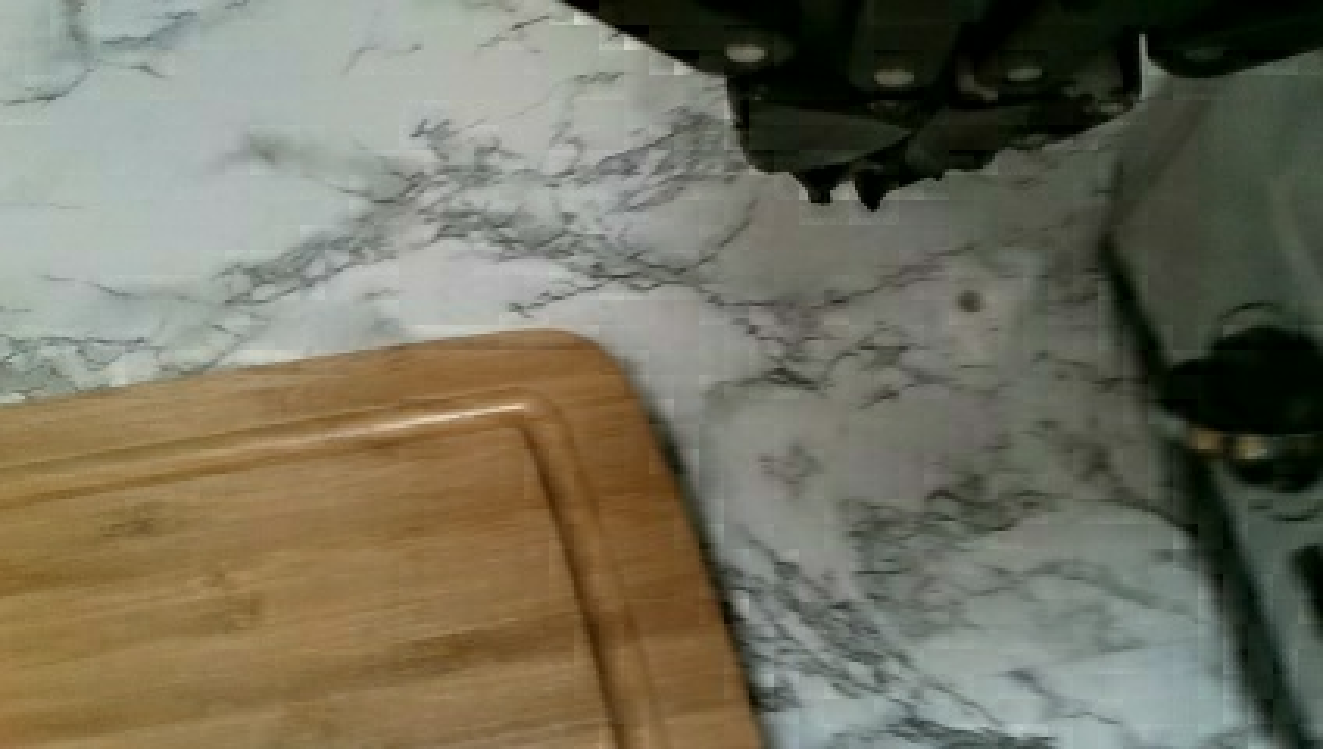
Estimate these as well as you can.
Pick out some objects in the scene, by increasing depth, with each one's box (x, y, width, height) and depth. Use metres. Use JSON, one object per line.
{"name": "stainless steel stove", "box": [1108, 56, 215, 690], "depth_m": 0.169}
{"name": "wooden cutting board", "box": [0, 334, 758, 415], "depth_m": 0.193}

